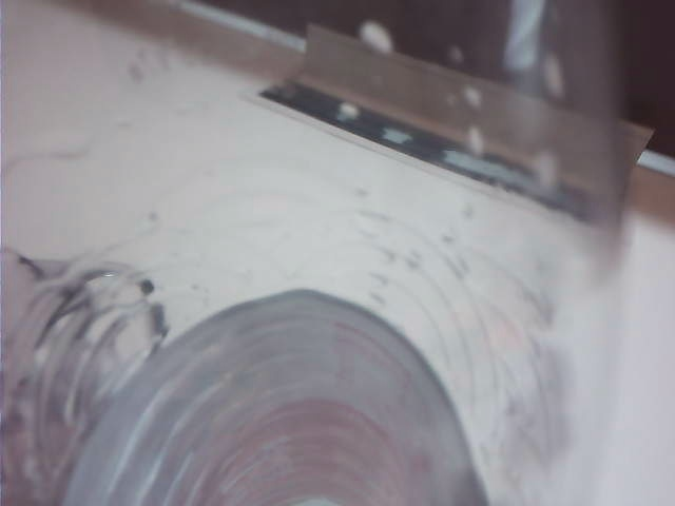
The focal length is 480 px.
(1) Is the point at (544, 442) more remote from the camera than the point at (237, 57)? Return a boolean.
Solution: False
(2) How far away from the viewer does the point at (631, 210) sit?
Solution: 43.1 cm
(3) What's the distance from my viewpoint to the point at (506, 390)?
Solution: 27.2 cm
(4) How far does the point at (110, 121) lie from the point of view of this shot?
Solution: 43.8 cm
